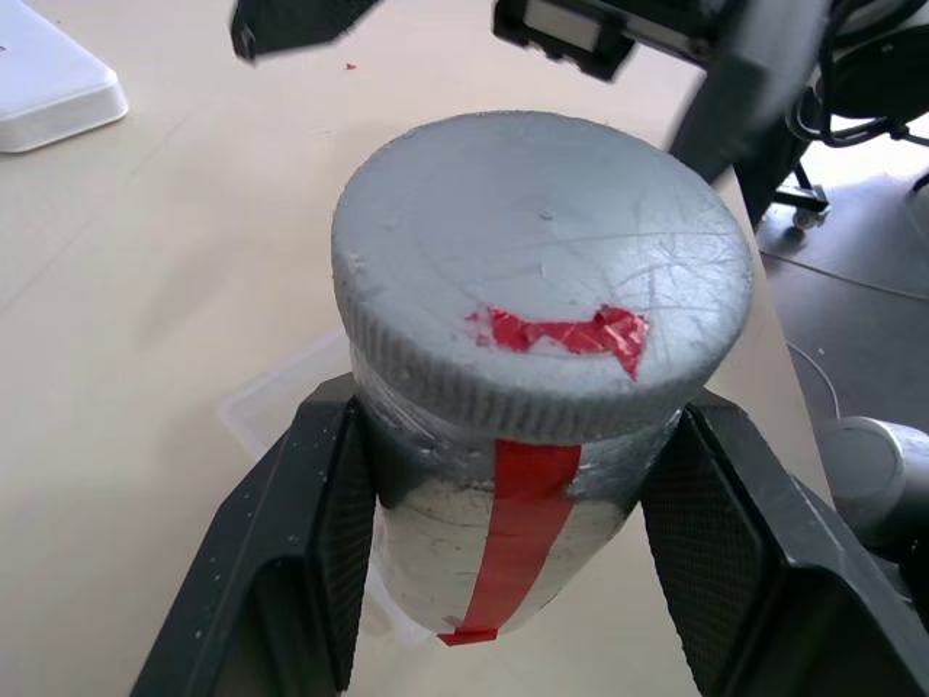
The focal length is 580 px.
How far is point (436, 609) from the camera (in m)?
0.106
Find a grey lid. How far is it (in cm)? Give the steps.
Position in the image: (537, 217)
Edge pixels: (334, 277), (752, 277)
Size in pixels = 752 - 334 = 418 px
Actual size ≈ 4.7 cm
Depth = focal length * actual size / size in pixels = 580 * 4.7 / 418 = 6.5 cm
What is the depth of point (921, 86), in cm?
27.6
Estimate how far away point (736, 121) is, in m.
0.095
